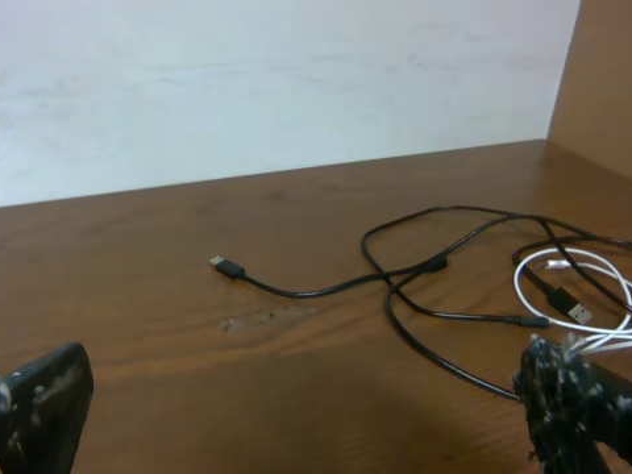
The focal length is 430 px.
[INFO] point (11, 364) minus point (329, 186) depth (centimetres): -26.7
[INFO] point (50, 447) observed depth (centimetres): 8.0
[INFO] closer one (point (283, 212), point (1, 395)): point (1, 395)
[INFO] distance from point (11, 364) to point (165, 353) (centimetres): 11.9
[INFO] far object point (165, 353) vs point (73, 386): point (165, 353)
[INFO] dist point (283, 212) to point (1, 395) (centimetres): 45.3
